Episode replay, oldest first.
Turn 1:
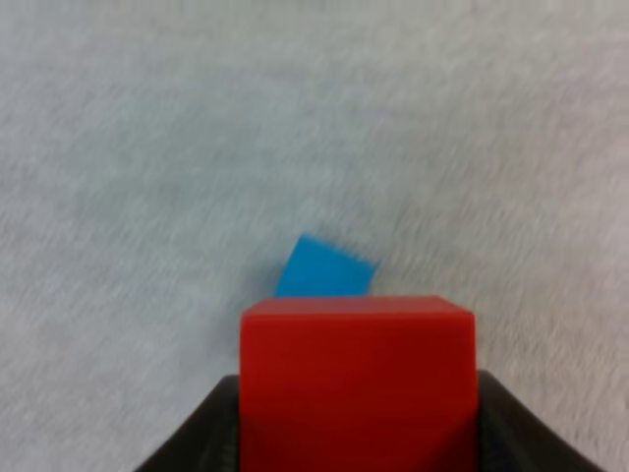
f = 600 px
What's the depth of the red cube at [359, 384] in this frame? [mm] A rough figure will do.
99 millimeters or so.
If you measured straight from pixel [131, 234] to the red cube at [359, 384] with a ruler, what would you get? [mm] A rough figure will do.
Looks like 251 millimeters.
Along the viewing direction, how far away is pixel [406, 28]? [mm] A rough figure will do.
Its depth is about 360 millimeters.
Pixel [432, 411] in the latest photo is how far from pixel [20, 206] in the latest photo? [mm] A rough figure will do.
roughly 296 millimeters
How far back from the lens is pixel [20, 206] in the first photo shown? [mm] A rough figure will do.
The depth is 328 millimeters.
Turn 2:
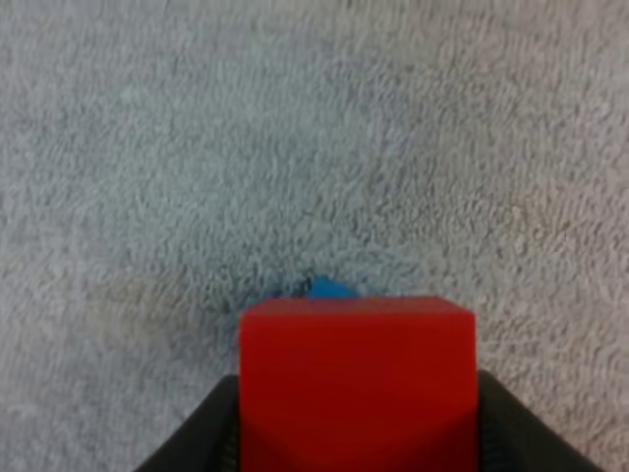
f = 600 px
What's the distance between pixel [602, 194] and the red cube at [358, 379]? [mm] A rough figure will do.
I get 129 millimeters.
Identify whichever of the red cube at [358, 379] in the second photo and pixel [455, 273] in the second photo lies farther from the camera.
The farther one is pixel [455, 273] in the second photo.
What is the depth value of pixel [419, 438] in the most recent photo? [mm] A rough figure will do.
Somewhere near 96 millimeters.
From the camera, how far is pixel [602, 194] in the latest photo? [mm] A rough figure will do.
Looks like 188 millimeters.
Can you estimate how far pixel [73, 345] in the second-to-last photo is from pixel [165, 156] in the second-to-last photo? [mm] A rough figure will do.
My estimate is 112 millimeters.
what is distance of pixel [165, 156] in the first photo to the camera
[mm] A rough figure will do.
Approximately 336 millimeters.
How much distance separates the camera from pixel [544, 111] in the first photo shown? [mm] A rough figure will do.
Its depth is about 344 millimeters.
